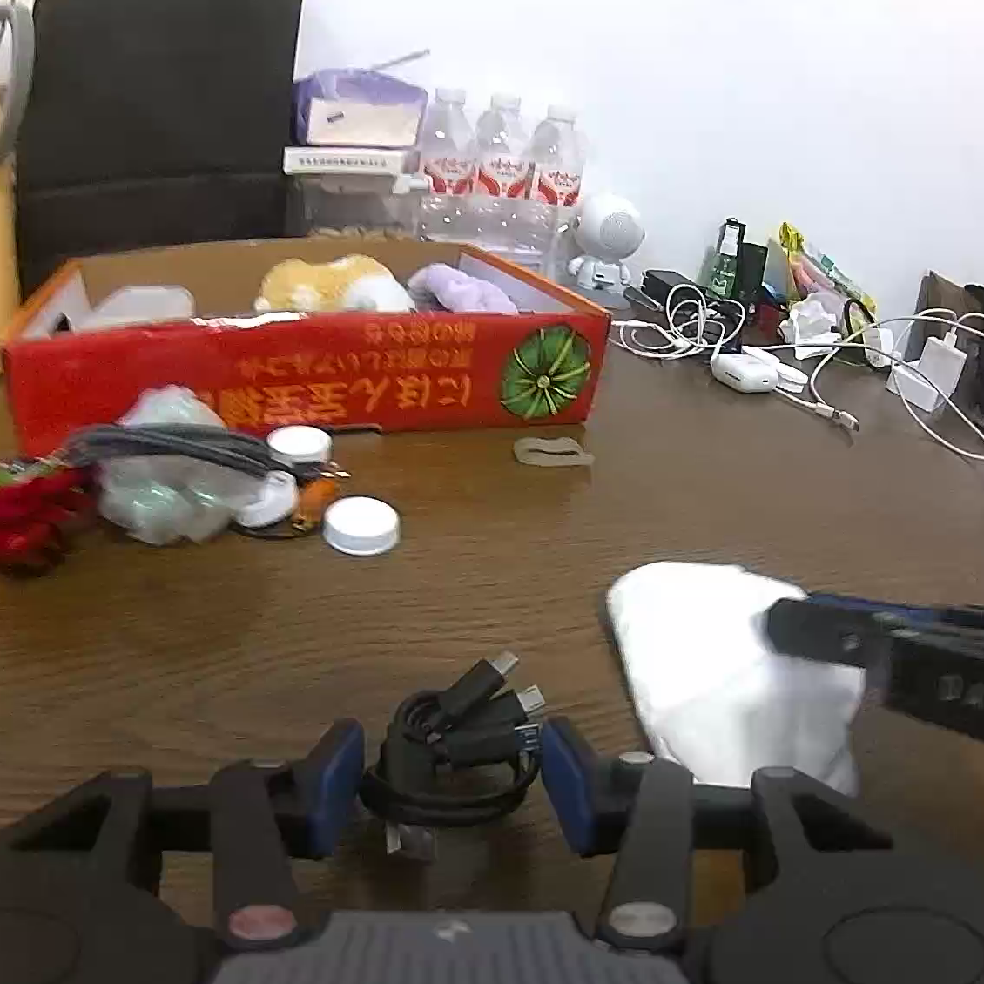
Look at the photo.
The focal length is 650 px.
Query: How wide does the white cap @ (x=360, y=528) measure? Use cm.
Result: I'd say 3.0 cm.
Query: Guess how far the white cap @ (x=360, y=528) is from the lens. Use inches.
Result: Somewhere near 10.0 in.
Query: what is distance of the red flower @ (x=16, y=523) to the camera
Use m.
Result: Roughly 0.199 m.
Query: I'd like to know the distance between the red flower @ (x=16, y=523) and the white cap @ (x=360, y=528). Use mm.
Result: Estimated: 135 mm.
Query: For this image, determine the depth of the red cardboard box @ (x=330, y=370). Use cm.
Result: Roughly 30.4 cm.
